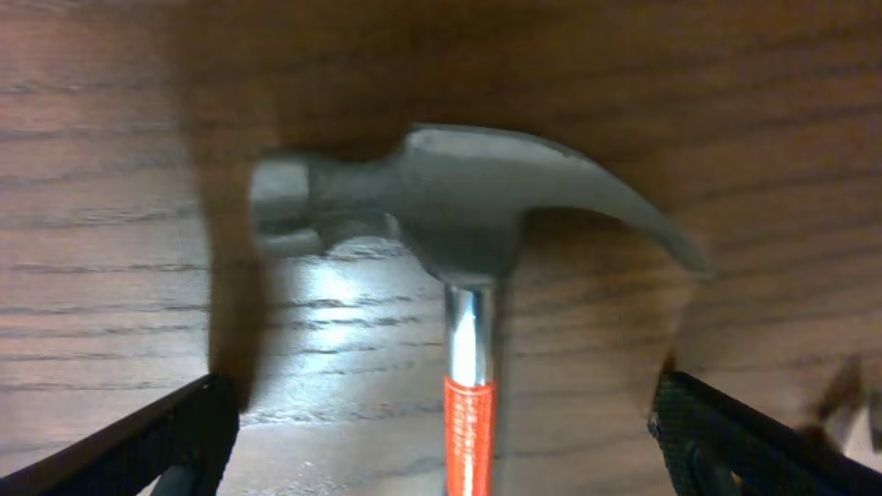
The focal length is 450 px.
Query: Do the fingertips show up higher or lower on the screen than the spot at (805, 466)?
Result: higher
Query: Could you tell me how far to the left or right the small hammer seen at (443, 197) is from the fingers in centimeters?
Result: 0.1 centimeters to the right
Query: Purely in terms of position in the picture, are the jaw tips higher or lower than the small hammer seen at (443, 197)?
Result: lower
